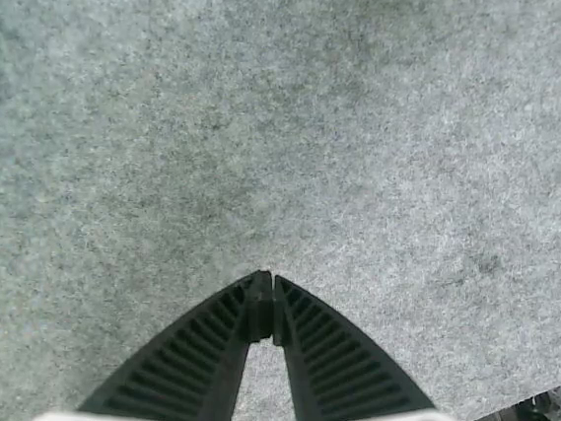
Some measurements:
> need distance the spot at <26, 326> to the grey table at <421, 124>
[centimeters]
24.4
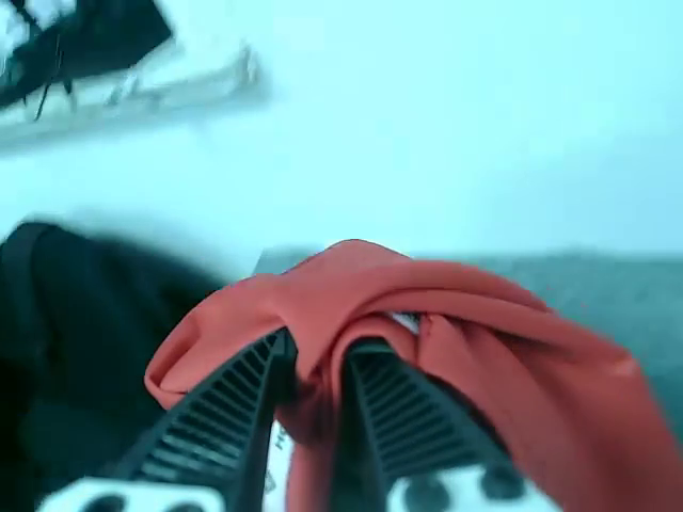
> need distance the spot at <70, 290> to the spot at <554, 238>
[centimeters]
57.6
